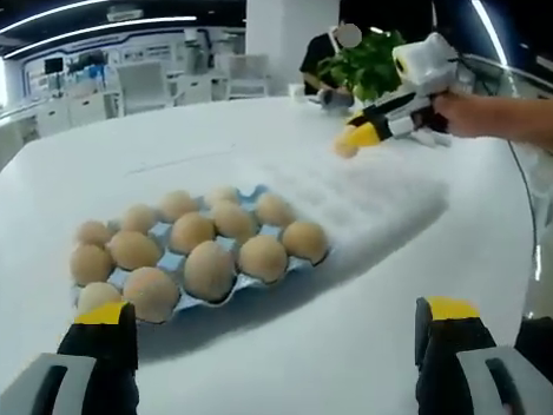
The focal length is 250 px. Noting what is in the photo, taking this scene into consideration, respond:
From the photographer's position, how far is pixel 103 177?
1.279 ft

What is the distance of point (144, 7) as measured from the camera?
355.3 cm

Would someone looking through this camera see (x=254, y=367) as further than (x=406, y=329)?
No

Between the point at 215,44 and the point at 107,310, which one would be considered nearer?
the point at 107,310

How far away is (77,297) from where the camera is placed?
0.144 metres

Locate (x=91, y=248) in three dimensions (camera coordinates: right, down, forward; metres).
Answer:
(-0.160, 0.039, 0.172)

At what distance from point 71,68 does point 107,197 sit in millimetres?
5741

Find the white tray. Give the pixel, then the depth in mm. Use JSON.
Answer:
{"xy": [381, 209], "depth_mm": 296}

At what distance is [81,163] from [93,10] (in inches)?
230.42

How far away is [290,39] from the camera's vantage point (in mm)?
2661

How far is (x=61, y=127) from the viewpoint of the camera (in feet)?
5.558

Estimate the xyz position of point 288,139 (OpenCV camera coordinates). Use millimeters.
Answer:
(29, -163, 588)

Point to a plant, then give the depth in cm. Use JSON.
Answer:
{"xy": [367, 74], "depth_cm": 64.3}

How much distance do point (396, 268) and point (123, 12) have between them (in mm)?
6398

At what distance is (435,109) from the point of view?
0.859ft

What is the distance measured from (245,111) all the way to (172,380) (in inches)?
33.38

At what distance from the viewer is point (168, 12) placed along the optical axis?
378.0cm

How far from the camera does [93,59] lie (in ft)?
11.424

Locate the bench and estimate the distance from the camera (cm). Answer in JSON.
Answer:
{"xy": [334, 360], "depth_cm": 16.3}

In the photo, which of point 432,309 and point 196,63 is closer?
point 432,309

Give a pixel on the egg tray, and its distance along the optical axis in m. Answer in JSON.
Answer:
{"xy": [172, 262], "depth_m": 0.190}
